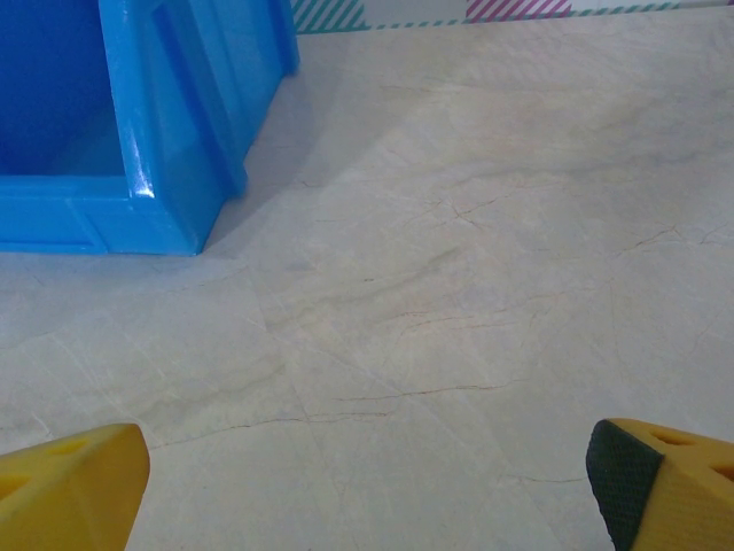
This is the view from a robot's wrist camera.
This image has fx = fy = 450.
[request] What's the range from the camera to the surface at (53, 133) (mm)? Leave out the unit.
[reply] 278
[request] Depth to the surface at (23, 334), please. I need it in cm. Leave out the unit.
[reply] 20.5
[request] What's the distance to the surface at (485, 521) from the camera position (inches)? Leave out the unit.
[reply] 5.6
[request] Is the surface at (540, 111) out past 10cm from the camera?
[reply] Yes.
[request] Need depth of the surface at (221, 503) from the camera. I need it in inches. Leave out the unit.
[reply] 6.0
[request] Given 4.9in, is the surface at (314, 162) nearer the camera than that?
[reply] No.
